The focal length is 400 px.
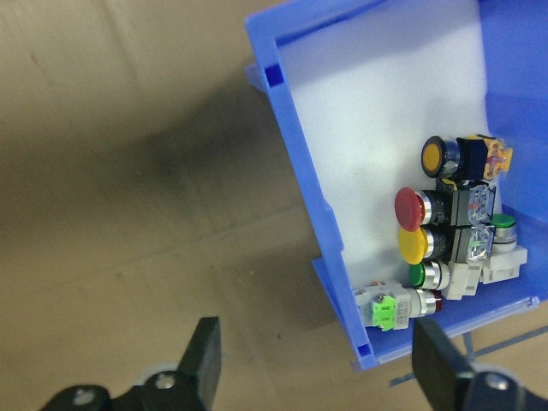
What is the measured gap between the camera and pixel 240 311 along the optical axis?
1.315ft

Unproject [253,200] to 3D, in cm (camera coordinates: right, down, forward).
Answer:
(-2.2, -0.5, 36.7)

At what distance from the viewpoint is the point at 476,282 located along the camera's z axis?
0.354 metres

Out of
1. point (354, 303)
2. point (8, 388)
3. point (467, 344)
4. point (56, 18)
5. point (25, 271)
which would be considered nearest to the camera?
point (354, 303)

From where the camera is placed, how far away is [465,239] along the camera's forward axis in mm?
334

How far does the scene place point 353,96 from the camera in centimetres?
34.3

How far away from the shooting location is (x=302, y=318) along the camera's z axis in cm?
41.2

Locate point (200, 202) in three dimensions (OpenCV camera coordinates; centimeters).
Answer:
(-7.0, -0.3, 36.2)

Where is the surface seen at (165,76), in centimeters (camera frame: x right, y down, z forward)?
(-9.2, -10.6, 32.5)

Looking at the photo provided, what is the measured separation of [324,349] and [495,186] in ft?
0.775

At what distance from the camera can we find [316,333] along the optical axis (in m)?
0.419

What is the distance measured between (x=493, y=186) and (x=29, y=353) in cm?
46.7

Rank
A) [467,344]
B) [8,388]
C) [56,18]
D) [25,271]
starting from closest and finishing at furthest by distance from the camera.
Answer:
1. [56,18]
2. [25,271]
3. [8,388]
4. [467,344]

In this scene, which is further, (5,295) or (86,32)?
(5,295)

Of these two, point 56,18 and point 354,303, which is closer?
point 354,303

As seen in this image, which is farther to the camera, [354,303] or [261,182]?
[261,182]

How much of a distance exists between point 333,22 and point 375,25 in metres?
0.036

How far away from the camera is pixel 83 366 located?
0.398 m

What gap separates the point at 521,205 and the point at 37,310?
0.451 metres

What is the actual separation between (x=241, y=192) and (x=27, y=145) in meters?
0.181

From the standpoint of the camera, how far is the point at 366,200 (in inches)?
14.72

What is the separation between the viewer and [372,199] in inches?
14.74

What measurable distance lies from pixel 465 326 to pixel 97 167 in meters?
0.354
